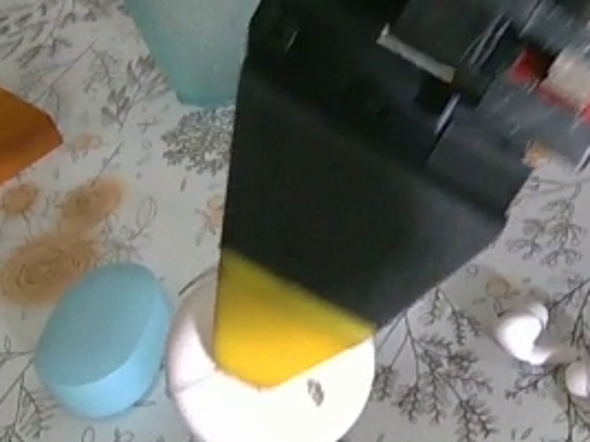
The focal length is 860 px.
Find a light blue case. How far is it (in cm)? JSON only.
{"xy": [106, 339], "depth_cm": 30.3}
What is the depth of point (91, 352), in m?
0.299
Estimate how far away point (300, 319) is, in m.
0.175
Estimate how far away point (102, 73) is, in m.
0.482
